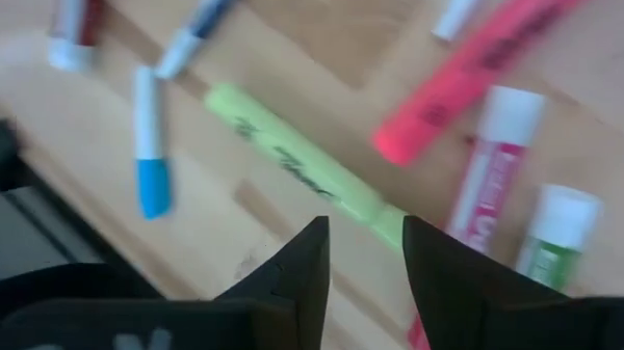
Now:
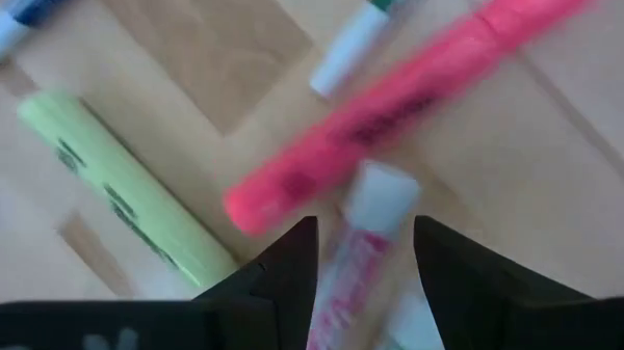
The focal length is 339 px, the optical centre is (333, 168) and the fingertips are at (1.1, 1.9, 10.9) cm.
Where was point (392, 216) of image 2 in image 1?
[524, 126]
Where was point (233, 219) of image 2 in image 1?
[383, 155]
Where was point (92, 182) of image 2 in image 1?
[264, 146]
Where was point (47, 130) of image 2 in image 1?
[227, 113]
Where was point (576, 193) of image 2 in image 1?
out of view
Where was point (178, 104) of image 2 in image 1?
[316, 74]
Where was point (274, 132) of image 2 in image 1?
[401, 80]
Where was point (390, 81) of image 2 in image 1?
[510, 10]
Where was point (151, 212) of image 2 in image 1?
[312, 161]
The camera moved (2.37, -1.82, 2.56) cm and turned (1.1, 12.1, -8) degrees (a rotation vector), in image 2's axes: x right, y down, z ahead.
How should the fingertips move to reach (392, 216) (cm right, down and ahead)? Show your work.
Match in image 1: (524, 126)
Lens distortion: small
Corrected for the turn = (524, 126) rotated by (-1.1, -12.1, 8) degrees = (442, 156)
Disparity in y = 156 - 216 = -60 px
Pixels from centre = 156 - 168 = -12 px
Depth = (focal length × move down - pixels from centre × move ahead) / disparity = (339 × (-1.82) - (-12) × 2.56) / (-60) = (-616.98 - (-30.72)) / (-60) = -586.26 / (-60) = 9.8 cm
Right of the camera = (x - centre x) × depth / focal length = (392 - 333) × 9.8 / 339 = 1.7 cm
Down from the camera = (y - centre y) × depth / focal length = (216 - 168) × 9.8 / 339 = 1.4 cm
From the fingertips = (right, down, depth) - fingertips = (1.7, 1.4, 9.8) - (1.1, 1.9, 10.9) = (0.6, -0.5, -1.1) cm
Between the fingers? yes
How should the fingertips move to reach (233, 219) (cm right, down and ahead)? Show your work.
Match in image 1: (383, 155)
Lens distortion: small
Corrected for the turn = (383, 155) rotated by (-1.1, -12.1, 8) degrees = (312, 164)
Disparity in x = 312 - 233 = 79 px
Pixels from centre = 312 - 333 = -21 px
Depth = (focal length × move right - pixels from centre × move ahead) / disparity = (339 × 2.37 - (-21) × 2.56) / 79 = (803.43 - (-53.76)) / 79 = 857.19 / 79 = 10.9 cm
Right of the camera = (x - centre x) × depth / focal length = (233 - 333) × 10.9 / 339 = -3.2 cm
Down from the camera = (y - centre y) × depth / focal length = (219 - 168) × 10.9 / 339 = 1.6 cm
From the fingertips = (right, down, depth) - fingertips = (-3.2, 1.6, 10.9) - (1.1, 1.9, 10.9) = (-4.3, -0.3, 0.0) cm
Between the fingers? maybe
